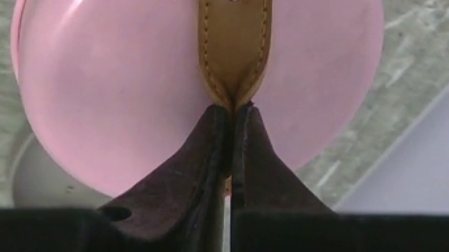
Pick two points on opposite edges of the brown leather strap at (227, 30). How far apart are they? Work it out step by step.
Actual size ≈ 1.8 cm
Endpoints: (199, 29), (270, 33)
Apparent size = √((270 − 199)² + (33 − 29)²) = 71 px
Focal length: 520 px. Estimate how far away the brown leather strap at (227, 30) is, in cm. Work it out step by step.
Depth = focal length × actual size ÷ apparent size = 520 × 1.8 ÷ 71 = 13.2 cm
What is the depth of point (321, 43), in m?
0.14
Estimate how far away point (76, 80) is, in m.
0.14
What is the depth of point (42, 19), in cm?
12.8
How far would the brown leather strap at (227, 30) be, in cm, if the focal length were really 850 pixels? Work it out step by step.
Depth = focal length × actual size ÷ apparent size = 850 × 1.8 ÷ 71 = 21.5 cm
